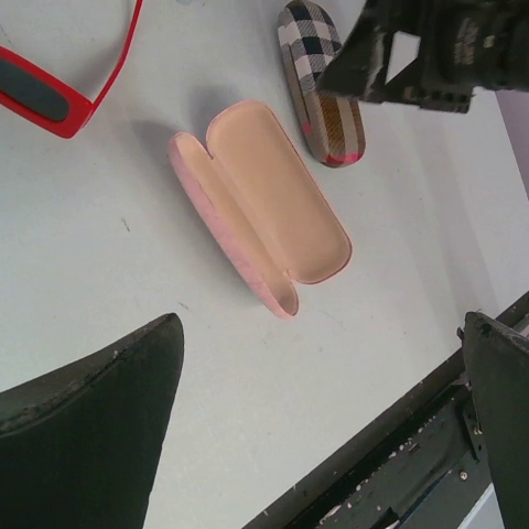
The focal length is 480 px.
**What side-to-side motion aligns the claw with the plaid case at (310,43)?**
1.3cm left

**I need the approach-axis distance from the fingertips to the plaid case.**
Approximately 35.1cm

